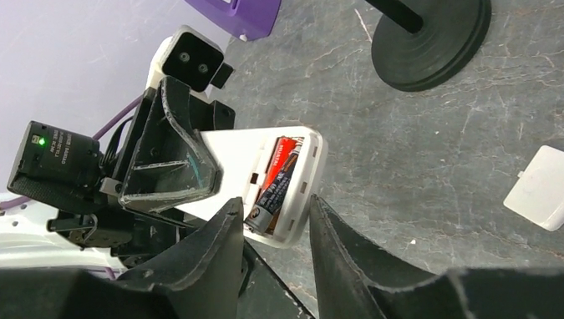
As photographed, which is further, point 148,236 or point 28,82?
point 28,82

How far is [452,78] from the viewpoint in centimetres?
31.4

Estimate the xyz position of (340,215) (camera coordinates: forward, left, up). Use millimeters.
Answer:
(379, -61, -58)

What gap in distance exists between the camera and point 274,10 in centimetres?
58.6

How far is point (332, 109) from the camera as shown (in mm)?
429

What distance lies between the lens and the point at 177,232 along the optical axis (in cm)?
48.5

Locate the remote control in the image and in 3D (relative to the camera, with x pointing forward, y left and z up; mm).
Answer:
[249,158], at (181, 16, 1)

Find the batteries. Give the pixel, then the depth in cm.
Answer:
[276,182], 15.8 cm

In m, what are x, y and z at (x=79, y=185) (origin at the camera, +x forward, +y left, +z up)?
(0.302, 0.171, -0.022)

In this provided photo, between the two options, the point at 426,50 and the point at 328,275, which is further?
the point at 426,50

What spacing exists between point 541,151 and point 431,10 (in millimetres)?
157

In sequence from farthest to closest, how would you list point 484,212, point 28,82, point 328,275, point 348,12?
point 28,82 > point 348,12 > point 484,212 > point 328,275

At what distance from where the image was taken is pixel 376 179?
0.35 m

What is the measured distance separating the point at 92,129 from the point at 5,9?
0.23 m

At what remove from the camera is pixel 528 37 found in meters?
0.27

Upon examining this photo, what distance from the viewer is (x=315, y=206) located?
0.418ft

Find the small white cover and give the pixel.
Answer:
(551, 188)

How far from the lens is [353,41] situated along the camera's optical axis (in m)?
0.43

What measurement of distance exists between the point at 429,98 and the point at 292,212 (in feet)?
0.76

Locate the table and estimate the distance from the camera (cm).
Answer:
(462, 154), 29.1 cm

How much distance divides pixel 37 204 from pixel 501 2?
462 mm
